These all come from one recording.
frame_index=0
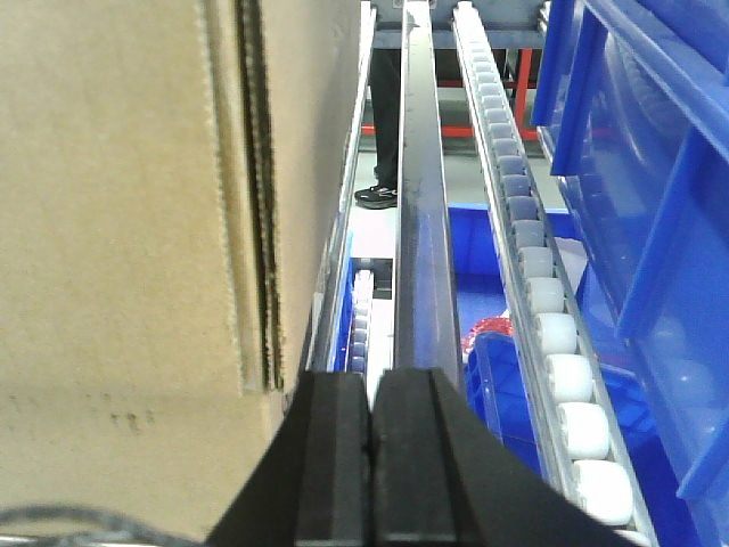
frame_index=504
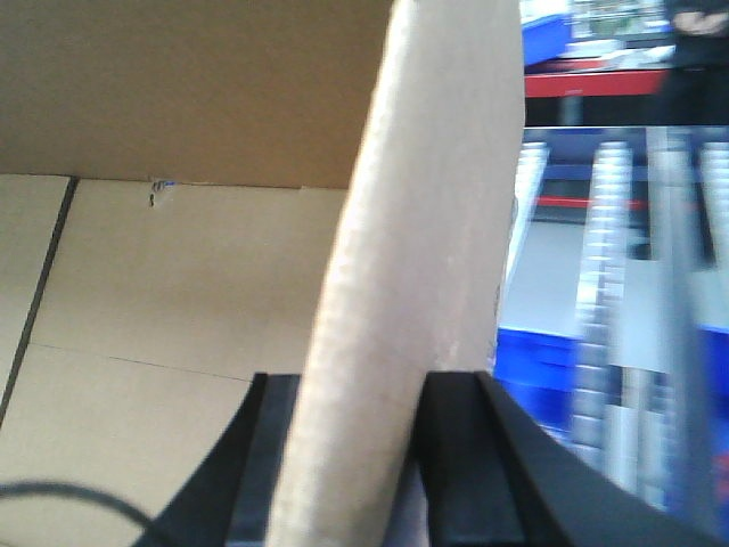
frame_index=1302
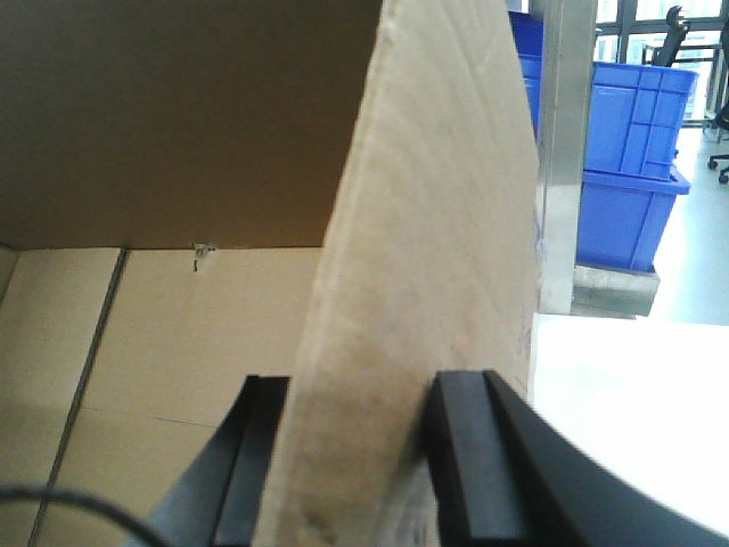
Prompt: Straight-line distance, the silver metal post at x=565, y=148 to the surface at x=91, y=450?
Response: Somewhere around 56.5 cm.

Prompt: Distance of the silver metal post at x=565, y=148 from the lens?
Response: Roughly 66.6 cm from the viewpoint.

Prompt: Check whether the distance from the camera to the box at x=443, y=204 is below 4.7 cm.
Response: No.

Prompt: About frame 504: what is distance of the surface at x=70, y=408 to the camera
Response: The surface at x=70, y=408 sits about 37.0 cm away.

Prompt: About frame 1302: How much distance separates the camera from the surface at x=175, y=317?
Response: The surface at x=175, y=317 sits about 38.9 cm away.

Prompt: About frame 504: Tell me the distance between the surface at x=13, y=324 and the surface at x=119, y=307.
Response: 8.7 cm

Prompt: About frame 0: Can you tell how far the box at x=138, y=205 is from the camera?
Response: Looks like 13.3 cm.

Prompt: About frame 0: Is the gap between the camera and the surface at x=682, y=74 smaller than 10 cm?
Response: No.

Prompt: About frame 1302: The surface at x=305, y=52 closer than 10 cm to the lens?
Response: No.

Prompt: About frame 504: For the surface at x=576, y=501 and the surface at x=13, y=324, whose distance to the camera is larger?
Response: The surface at x=13, y=324 is the more distant one.

